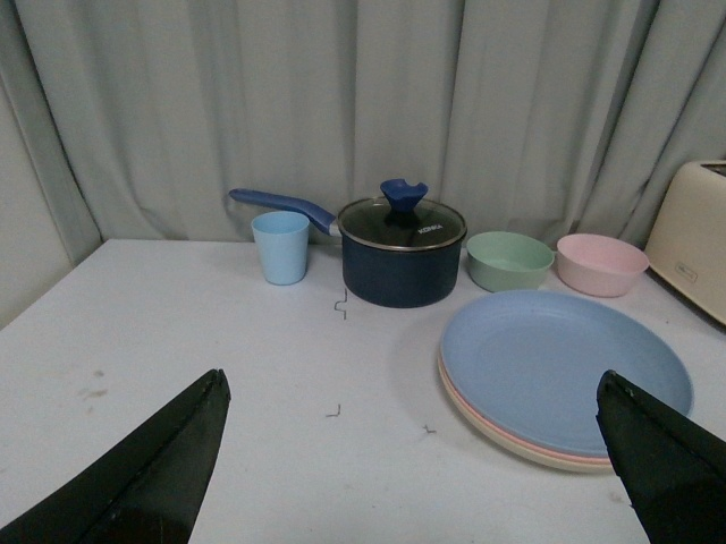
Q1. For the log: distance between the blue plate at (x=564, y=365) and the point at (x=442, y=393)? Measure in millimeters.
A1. 138 mm

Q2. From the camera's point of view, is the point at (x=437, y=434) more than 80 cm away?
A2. no

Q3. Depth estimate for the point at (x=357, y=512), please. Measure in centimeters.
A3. 34.3 cm

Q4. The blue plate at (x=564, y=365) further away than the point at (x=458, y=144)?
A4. no

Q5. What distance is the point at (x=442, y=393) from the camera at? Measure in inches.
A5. 17.7 in

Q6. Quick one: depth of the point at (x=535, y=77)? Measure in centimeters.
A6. 56.6 cm

